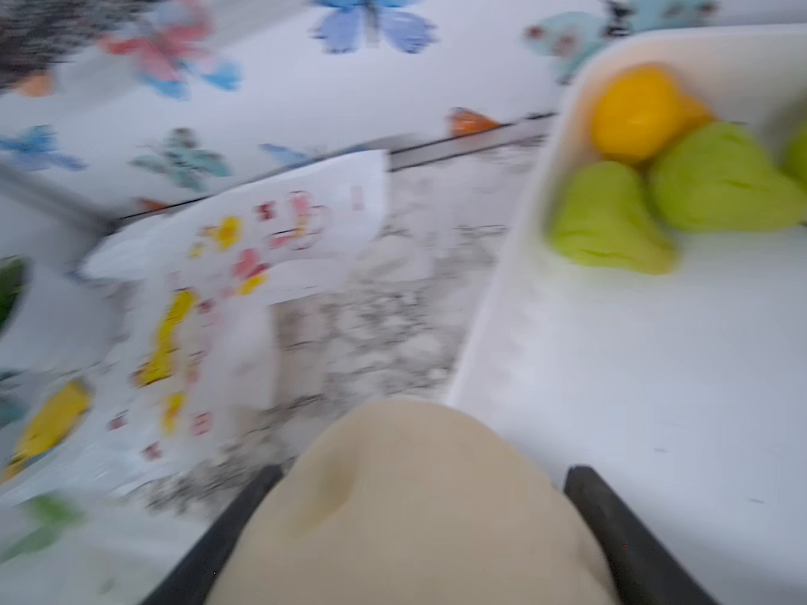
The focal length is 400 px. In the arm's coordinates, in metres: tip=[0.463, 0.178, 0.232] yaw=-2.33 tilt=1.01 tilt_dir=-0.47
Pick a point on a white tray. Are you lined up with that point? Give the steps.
White tray: pixel (769, 388)
Spot straight below the gripper: (552, 491)
Gap right in the picture ≈ 0.136 m
Gap up in the picture ≈ 0.053 m
Picture right, in the arm's axes = (cos(yaw), sin(yaw)) = (cos(-2.33), sin(-2.33)) = (-0.688, -0.725)
Picture up, in the arm's axes = (-sin(yaw), cos(yaw)) = (0.725, -0.688)
Move = gap right · picture right + gap up · picture up = 0.136 · (-0.688, -0.725) + 0.053 · (0.725, -0.688) = (-0.055, -0.135) m
Goal = tip + move = (0.463, 0.178) + (-0.055, -0.135) = (0.408, 0.043) m
Length of the move = √((-0.055)² + (-0.135)²) = 0.146 m
Lined up (within 0.02 m)? 0.146 ≥ 0.02, so no
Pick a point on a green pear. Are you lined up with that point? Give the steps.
Green pear: pixel (604, 228)
Spot straight below the gripper: (552, 491)
Gap right in the picture ≈ 0.062 m
Gap up in the picture ≈ 0.144 m
Picture right, in the arm's axes = (cos(yaw), sin(yaw)) = (cos(-2.33), sin(-2.33)) = (-0.688, -0.725)
Picture up, in the arm's axes = (-sin(yaw), cos(yaw)) = (0.725, -0.688)
Move = gap right · picture right + gap up · picture up = 0.062 · (-0.688, -0.725) + 0.144 · (0.725, -0.688) = (0.062, -0.144) m
Goal = tip + move = (0.463, 0.178) + (0.062, -0.144) = (0.525, 0.034) m
Length of the move = √(0.062² + (-0.144)²) = 0.157 m
Lined up (within 0.02 m)? 0.157 ≥ 0.02, so no
